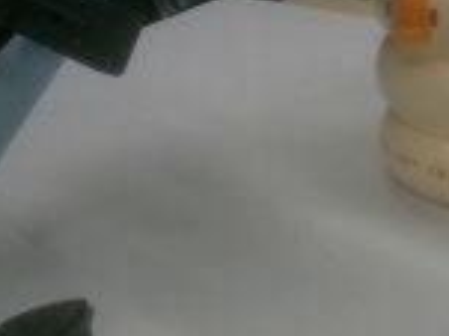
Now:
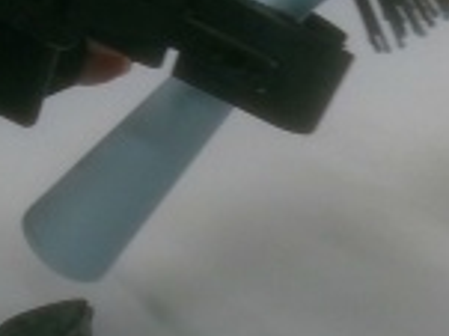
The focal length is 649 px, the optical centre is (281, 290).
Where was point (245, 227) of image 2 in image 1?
[124, 203]
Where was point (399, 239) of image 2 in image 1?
[255, 207]
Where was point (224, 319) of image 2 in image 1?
[99, 277]
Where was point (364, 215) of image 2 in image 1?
[228, 189]
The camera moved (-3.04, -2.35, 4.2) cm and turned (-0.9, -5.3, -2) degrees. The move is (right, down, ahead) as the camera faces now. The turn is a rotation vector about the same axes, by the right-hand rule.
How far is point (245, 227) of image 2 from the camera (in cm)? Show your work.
Same point in image 1: (124, 203)
Lens distortion: small
With the camera's turn undone = (124, 203) rotated by (0.9, 5.3, 2) degrees = (189, 190)
Disparity in x = 189 - 245 = -56 px
Pixels from centre = 189 - 281 = -92 px
Depth = (focal length * move right - pixels from centre * move ahead) / disparity = (649 * (-3.04) - (-92) * 4.2) / (-56) = (-1972.96 - (-386.4)) / (-56) = -1586.56 / (-56) = 28.3 cm
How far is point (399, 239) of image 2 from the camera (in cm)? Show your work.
Same point in image 1: (255, 207)
Lens distortion: small
With the camera's turn undone = (255, 207) rotated by (0.9, 5.3, 2) degrees = (318, 197)
Disparity in x = 318 - 399 = -81 px
Pixels from centre = 318 - 281 = 37 px
Depth = (focal length * move right - pixels from centre * move ahead) / disparity = (649 * (-3.04) - 37 * 4.2) / (-81) = (-1972.96 - 155.4) / (-81) = -2128.36 / (-81) = 26.3 cm
